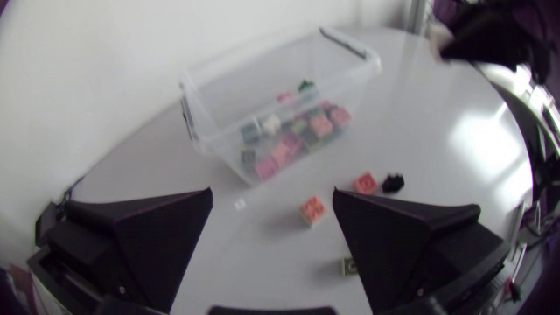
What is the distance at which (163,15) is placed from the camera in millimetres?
362

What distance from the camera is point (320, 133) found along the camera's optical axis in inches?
13.00

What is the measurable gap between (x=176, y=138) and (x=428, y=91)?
701 millimetres

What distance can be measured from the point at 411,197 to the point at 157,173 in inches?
21.13

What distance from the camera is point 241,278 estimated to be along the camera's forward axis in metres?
0.261

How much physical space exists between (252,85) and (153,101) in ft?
1.092

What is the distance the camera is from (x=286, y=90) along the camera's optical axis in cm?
41.7

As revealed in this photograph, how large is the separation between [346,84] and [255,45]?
183mm

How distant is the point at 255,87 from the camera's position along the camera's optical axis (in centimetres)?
38.1

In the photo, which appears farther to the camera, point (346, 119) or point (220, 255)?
point (346, 119)

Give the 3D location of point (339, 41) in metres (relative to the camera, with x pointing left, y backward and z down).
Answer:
(-0.120, -0.308, -0.181)

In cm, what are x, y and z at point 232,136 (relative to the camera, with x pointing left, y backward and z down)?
(4.1, -20.5, -0.7)

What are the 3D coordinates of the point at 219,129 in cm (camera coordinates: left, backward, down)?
(10.7, -39.3, -2.8)

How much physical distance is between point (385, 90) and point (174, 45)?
567mm

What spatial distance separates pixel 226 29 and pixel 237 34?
43mm

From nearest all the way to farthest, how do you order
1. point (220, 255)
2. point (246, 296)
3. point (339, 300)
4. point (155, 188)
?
point (339, 300) → point (246, 296) → point (220, 255) → point (155, 188)

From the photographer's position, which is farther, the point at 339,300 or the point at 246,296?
the point at 246,296

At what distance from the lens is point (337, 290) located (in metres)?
0.227

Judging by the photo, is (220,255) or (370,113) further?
(370,113)

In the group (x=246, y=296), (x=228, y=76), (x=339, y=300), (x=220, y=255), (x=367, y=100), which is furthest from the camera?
(x=367, y=100)

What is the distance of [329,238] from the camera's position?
0.918ft

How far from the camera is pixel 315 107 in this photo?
0.257 m

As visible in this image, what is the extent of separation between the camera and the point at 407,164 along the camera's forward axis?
0.324 metres
